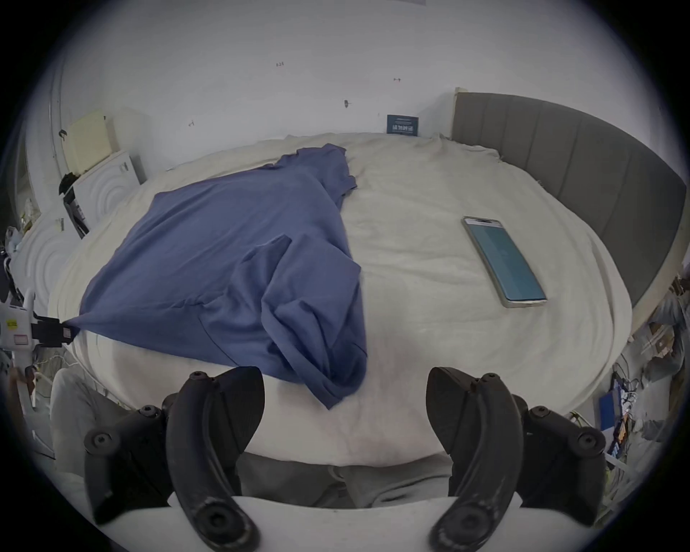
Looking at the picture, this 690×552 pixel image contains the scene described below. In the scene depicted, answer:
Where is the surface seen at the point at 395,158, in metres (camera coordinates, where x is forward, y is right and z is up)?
(0.468, 0.131, 0.307)

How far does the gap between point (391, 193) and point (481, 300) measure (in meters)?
0.24

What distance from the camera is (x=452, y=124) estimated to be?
0.84 metres

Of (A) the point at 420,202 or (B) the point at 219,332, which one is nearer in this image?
(B) the point at 219,332

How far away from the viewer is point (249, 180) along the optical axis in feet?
1.24

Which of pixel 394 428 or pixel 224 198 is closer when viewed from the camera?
pixel 394 428

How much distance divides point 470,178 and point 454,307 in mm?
373

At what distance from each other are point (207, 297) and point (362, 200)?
0.870 feet

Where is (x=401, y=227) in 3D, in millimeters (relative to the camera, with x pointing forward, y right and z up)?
(271, 78, 67)

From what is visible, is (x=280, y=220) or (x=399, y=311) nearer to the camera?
(x=399, y=311)

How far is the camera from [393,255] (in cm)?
23.2

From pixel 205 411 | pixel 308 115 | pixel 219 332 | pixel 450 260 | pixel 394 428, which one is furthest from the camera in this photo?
pixel 308 115

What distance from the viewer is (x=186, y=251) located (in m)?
0.25

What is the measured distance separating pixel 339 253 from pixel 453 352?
157mm

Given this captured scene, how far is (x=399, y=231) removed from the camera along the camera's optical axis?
0.27m

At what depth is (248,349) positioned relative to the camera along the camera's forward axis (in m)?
0.16

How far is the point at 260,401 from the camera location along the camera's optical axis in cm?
11.3

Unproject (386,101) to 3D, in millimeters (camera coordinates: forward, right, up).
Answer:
(815, 224, 936)

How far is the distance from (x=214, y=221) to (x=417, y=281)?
1.069ft

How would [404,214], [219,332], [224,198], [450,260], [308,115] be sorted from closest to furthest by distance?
[219,332] → [450,260] → [404,214] → [224,198] → [308,115]

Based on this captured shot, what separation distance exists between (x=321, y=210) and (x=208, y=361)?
0.716ft

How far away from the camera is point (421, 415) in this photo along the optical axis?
12.1 centimetres

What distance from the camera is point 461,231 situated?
10.35 inches
